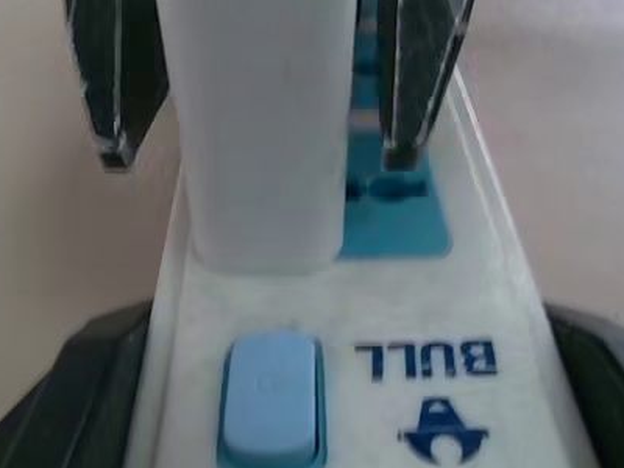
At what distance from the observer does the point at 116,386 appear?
0.074 m

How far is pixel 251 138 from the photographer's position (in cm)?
7.7

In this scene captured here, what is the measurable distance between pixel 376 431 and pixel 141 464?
0.094ft

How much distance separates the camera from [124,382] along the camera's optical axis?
0.076m

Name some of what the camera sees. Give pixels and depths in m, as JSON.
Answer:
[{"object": "long white plastic power strip", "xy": [381, 411], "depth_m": 0.076}]

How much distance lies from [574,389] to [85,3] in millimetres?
87

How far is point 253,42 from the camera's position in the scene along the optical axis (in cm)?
7.0

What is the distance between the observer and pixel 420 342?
0.273 feet

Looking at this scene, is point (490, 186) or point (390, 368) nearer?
point (390, 368)

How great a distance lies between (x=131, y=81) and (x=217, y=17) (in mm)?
28

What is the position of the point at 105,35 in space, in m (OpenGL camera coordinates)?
(-0.030, 0.029, -0.089)

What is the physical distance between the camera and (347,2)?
69mm

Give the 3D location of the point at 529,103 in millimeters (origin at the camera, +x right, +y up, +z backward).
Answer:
(64, 38, -188)

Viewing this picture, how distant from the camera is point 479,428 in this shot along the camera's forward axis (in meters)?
0.074

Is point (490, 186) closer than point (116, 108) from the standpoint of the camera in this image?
No

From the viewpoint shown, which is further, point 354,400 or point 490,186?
point 490,186

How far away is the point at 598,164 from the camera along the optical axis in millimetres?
168
